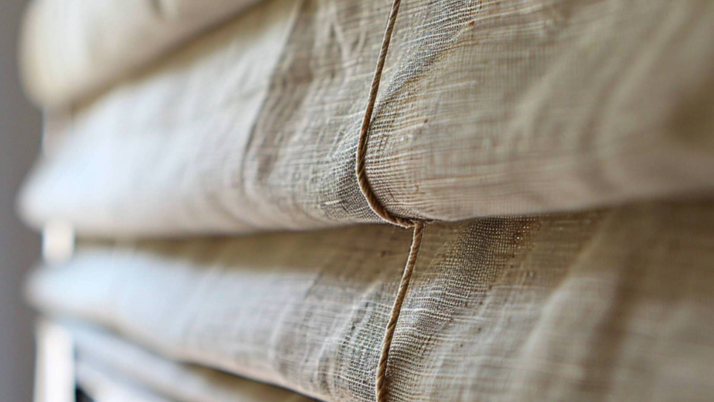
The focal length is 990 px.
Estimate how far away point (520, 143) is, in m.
0.198
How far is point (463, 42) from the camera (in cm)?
22.1
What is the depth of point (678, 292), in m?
0.189
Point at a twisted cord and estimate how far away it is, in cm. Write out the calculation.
Position in the image: (396, 311)
Edges: (376, 400), (420, 221)
Size in the image = √((420 - 376)² + (400 - 221)²) = 184 px
True size ≈ 4.5 cm
Distance = focal length · true size / size in the image = 990 · 4.5 / 184 = 24.2 cm
